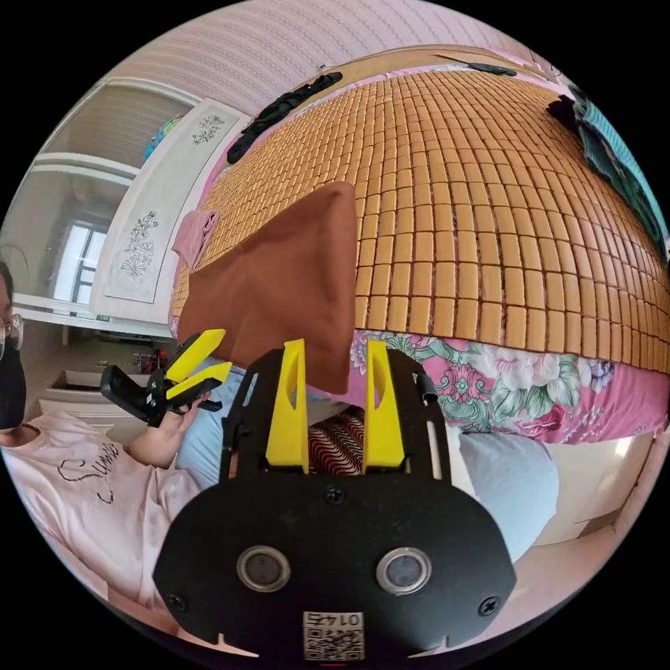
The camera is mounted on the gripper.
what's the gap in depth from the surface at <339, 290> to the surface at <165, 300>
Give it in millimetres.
642

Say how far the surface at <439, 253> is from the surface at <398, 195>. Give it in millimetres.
105

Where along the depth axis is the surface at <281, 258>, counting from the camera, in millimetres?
282

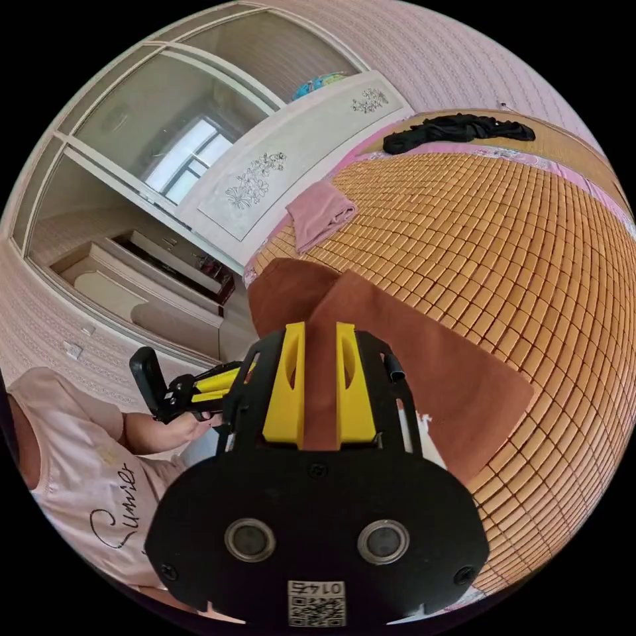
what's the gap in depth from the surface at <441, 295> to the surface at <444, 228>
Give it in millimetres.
42

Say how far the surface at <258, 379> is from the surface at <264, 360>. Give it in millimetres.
12

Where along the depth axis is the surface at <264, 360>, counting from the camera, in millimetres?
88

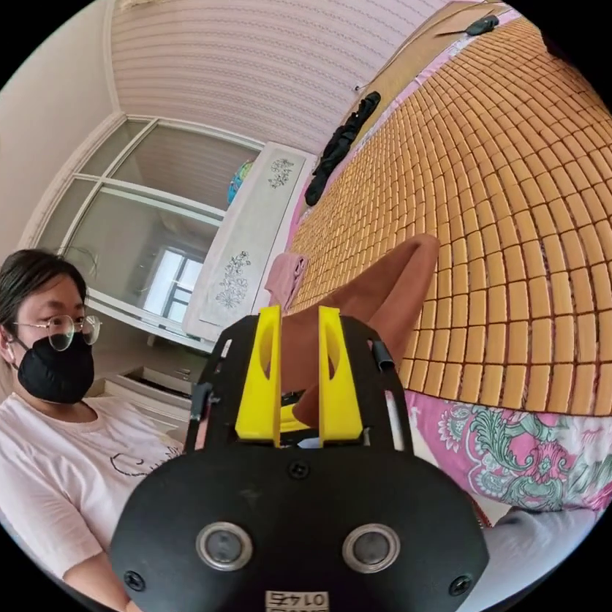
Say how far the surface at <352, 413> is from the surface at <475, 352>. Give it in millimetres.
186

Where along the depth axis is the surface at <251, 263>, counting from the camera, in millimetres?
1373

